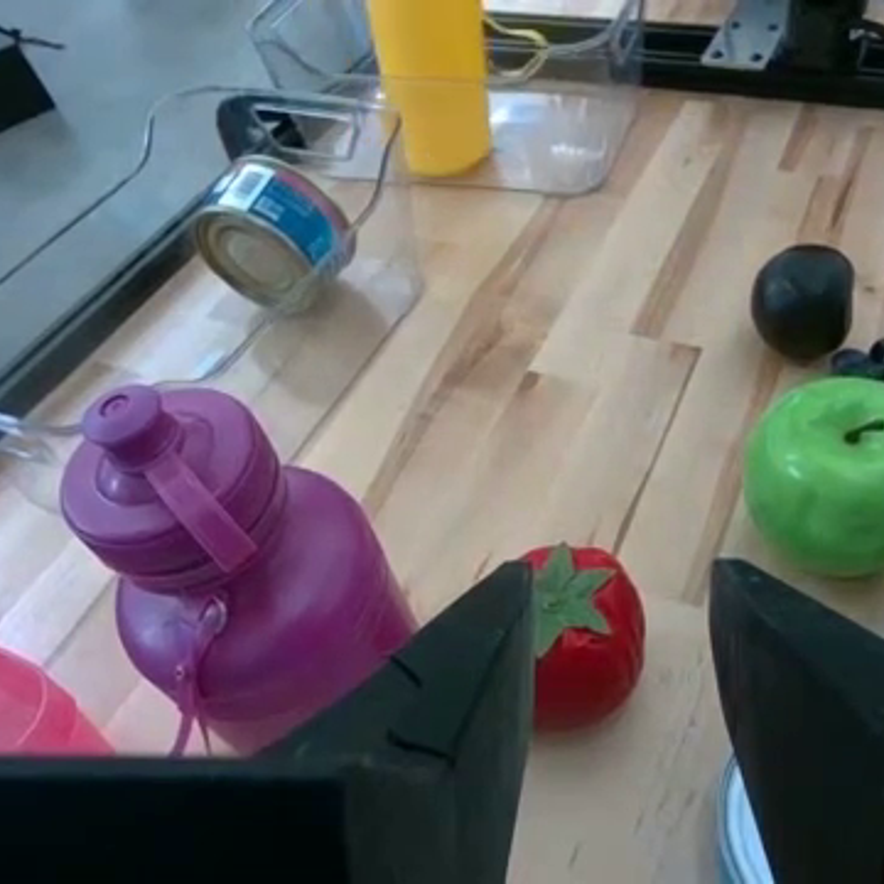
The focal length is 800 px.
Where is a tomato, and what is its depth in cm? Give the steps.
Pixel: (588, 602)
Endpoints: (582, 549), (592, 723)
Size in pixels = sqrt((592 - 582)^2 + (723 - 549)^2) = 174 px
Real size ≈ 6.2 cm
Depth = focal length * real size / size in pixels = 800 * 6.2 / 174 = 28.5 cm
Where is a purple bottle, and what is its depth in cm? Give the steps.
Pixel: (261, 602)
Endpoints: (117, 603), (345, 494)
Size in pixels = sqrt((345 - 117)^2 + (603 - 494)^2) = 253 px
Real size ≈ 6.5 cm
Depth = focal length * real size / size in pixels = 800 * 6.5 / 253 = 20.6 cm
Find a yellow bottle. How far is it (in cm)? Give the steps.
Pixel: (430, 47)
Endpoints: (386, 89), (484, 83)
Size in pixels = sqrt((484 - 386)^2 + (89 - 83)^2) = 98 px
Real size ≈ 6.7 cm
Depth = focal length * real size / size in pixels = 800 * 6.7 / 98 = 54.7 cm
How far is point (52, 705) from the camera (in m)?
0.276
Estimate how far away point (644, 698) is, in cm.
31.9
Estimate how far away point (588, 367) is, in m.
0.442
